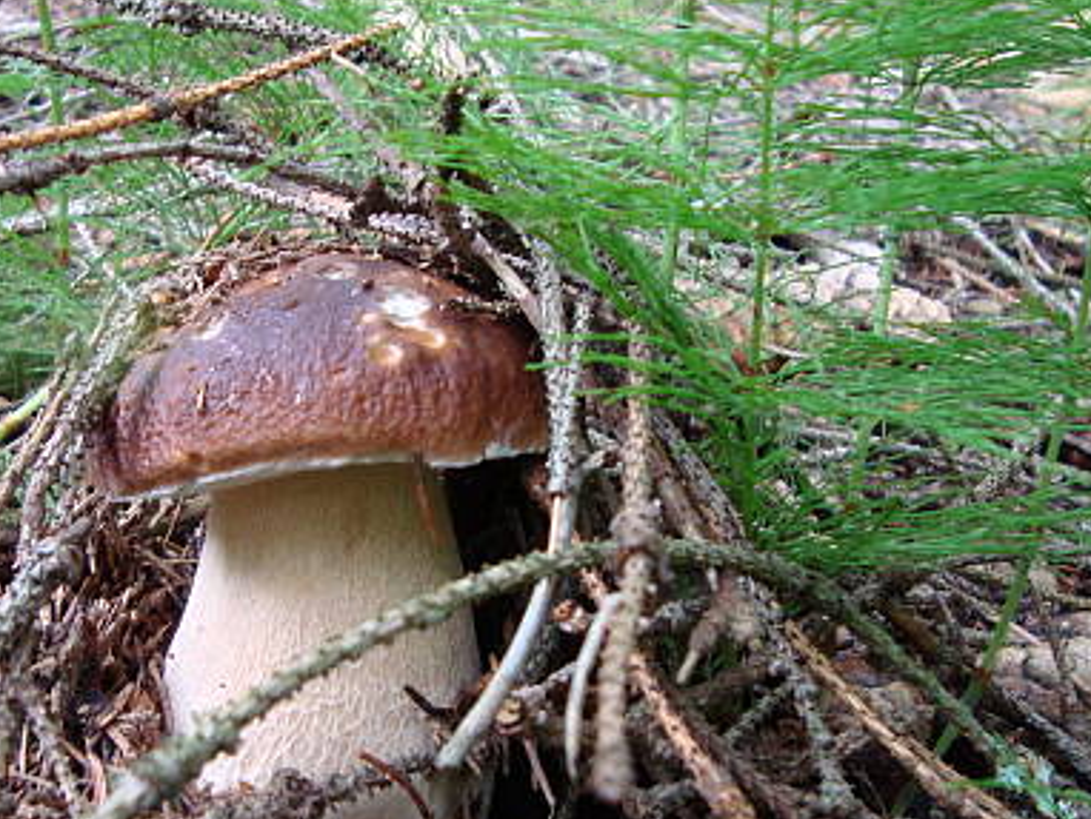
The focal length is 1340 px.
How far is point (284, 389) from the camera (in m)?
0.25
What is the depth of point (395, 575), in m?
0.29
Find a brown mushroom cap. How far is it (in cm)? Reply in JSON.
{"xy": [324, 380], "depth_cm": 25.3}
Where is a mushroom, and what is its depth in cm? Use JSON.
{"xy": [327, 523], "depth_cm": 28.8}
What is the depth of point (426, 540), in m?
0.29
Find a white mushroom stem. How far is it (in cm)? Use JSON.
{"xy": [304, 600], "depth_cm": 28.8}
